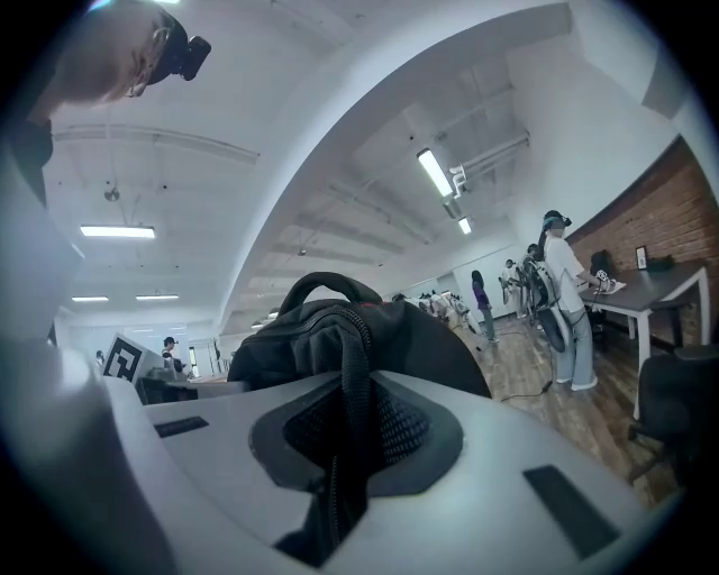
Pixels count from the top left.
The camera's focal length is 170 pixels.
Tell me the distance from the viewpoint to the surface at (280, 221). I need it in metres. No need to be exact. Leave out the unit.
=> 1.34
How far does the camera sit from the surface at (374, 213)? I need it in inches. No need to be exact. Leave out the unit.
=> 142
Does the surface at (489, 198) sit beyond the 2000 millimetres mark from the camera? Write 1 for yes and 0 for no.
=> 1
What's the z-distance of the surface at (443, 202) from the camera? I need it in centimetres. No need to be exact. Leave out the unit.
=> 284
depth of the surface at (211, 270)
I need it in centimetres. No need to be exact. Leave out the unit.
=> 420
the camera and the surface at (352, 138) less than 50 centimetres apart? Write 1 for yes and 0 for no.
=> 0
